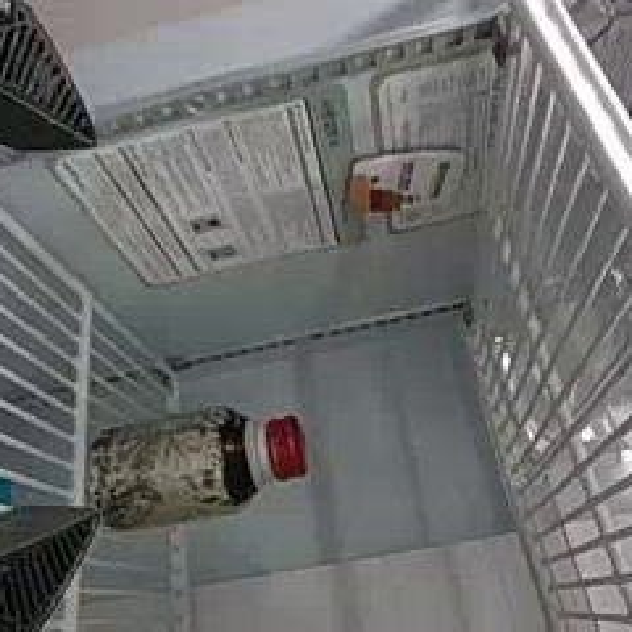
Measure the width of the bottle from the image. Tell me briefly.
It measures about 6.0 centimeters.
The bottle — real length? Tell me briefly.
About 12.8 centimeters, I think.
